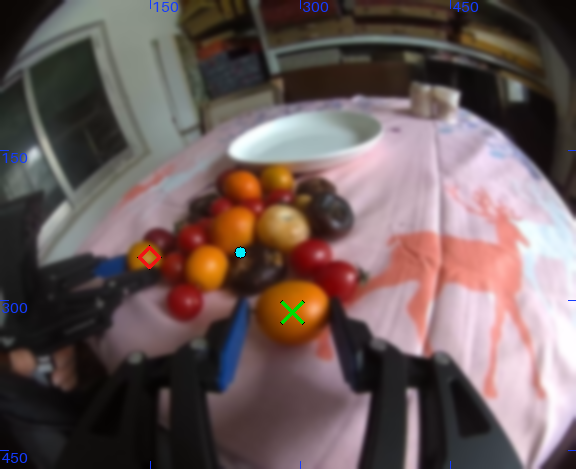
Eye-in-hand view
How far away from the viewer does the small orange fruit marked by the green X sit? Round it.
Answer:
11cm.
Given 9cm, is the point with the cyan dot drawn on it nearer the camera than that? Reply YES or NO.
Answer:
NO.
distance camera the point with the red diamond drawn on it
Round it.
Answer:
17cm.
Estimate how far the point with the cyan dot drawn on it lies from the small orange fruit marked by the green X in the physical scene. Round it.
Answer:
8cm.
